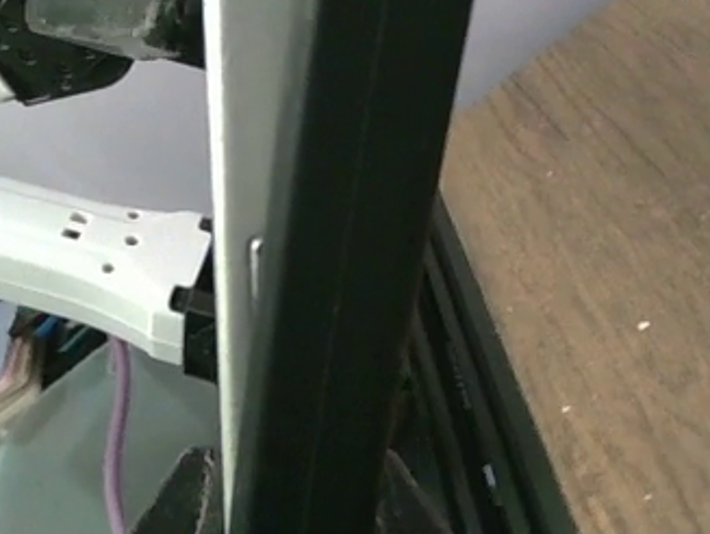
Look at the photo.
Find the depth of the phone at pixel [244, 107]. Report lengths in inches. Number only.

2.3

Compute the depth of the case at pixel [378, 107] in camera coordinates. Report lengths in inches. Number only.

2.2

Where along the depth axis is the point at [446, 37], counting from the camera? Report lengths in inches. Number only.

2.2

Pick the nearer of the point at [48, 94] and the point at [658, 465].

point at [48, 94]

is the point at [252, 148] further away than 1.8 in from cam
Yes or no?

Yes

What distance separates the point at [580, 456] from the camera? Report lengths in inches. Number only.

16.0

